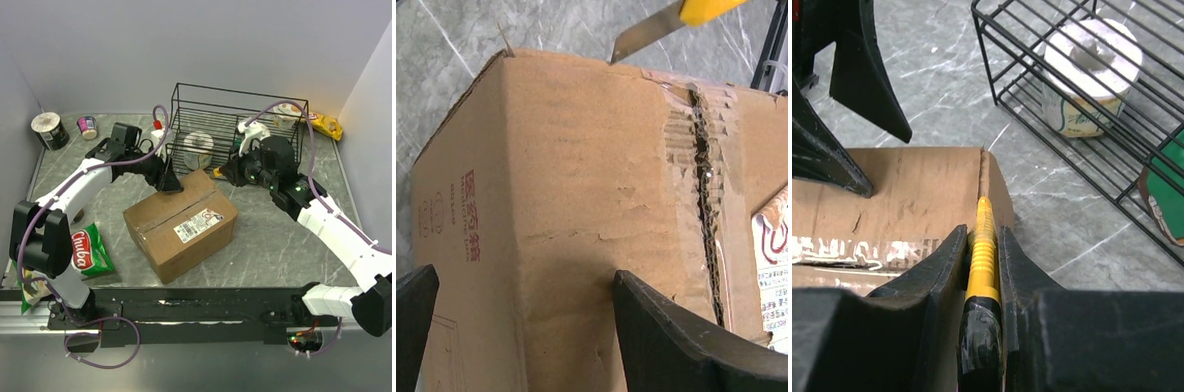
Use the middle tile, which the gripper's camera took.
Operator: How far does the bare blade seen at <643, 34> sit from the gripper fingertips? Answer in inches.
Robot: About 4.0 in.
